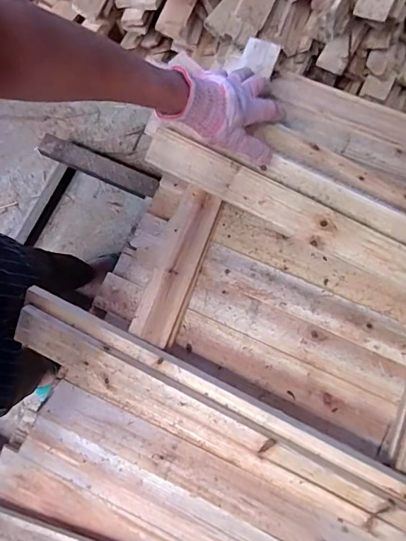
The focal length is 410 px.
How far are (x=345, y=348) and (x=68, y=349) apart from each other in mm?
367

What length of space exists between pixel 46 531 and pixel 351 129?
0.691m

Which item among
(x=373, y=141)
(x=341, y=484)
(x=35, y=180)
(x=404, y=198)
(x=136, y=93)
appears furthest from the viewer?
(x=35, y=180)

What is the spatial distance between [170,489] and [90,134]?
3.849 ft

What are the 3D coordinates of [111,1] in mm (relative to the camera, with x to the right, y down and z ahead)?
(-190, -557, 833)

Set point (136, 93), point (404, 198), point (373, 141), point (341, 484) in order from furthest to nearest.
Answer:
point (373, 141) → point (404, 198) → point (341, 484) → point (136, 93)

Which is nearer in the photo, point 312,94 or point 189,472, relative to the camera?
point 189,472

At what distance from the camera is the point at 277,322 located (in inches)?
22.41

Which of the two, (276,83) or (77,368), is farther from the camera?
(276,83)

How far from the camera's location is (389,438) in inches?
21.23

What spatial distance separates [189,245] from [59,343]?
21.4cm

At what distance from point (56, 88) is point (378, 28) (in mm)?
677

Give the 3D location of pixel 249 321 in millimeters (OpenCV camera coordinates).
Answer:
(62, 70, 569)

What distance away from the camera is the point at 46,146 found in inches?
48.16

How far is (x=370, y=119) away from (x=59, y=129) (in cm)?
105.6

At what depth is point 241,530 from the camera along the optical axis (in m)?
0.501

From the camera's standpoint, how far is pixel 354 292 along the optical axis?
0.584 m

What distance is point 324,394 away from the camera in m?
0.549

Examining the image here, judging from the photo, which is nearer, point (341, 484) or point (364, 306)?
point (341, 484)

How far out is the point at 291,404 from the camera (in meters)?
0.541

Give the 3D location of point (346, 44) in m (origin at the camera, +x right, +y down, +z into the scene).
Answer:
(0.258, -0.410, 0.760)

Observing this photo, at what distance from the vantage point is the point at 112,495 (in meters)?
0.504

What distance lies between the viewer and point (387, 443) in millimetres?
538
